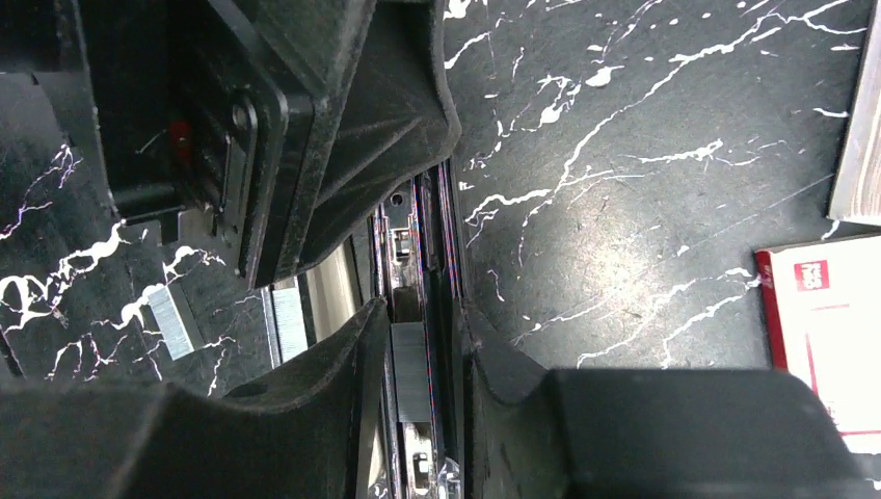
Left or right: which way must the jaws travel to line up with the white-and-red box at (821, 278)? Right.
